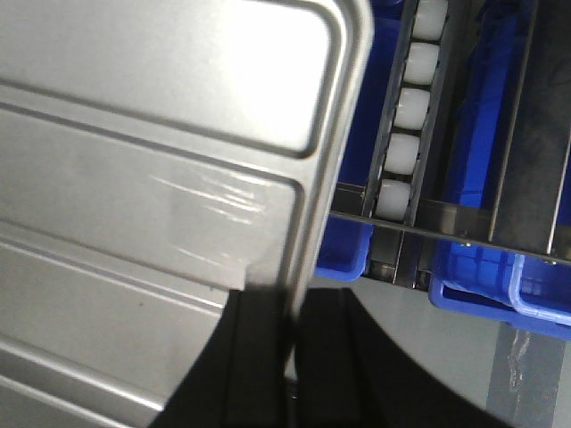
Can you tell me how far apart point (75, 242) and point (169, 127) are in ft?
0.171

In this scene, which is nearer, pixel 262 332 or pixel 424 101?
pixel 262 332

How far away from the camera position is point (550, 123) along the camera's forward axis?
287 millimetres

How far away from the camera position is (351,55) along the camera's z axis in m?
0.124

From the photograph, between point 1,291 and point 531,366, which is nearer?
point 1,291

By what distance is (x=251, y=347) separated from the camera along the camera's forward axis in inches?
3.37

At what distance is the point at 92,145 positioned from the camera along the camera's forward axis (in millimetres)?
143

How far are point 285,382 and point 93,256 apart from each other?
9.5 cm

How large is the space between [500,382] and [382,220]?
775mm

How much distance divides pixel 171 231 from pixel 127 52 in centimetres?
5.8

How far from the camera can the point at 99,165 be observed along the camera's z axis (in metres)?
0.143

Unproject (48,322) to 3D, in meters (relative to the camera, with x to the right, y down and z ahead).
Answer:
(-0.084, 0.044, 0.158)

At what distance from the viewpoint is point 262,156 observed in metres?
0.130

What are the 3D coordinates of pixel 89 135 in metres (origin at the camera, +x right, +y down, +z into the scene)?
(-0.063, -0.021, 0.143)

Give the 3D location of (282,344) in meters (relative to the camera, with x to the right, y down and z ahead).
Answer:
(-0.001, 0.031, 0.092)

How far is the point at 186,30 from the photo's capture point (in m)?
0.135

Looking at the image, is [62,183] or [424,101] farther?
[424,101]

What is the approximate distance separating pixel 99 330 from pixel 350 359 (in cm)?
10.4

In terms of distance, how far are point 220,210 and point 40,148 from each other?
0.066 meters

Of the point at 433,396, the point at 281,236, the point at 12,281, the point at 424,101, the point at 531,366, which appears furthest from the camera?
the point at 531,366

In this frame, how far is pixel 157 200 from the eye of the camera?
0.140m

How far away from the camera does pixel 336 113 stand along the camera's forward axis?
0.127 m

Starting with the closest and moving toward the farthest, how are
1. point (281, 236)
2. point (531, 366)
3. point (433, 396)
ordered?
point (433, 396)
point (281, 236)
point (531, 366)
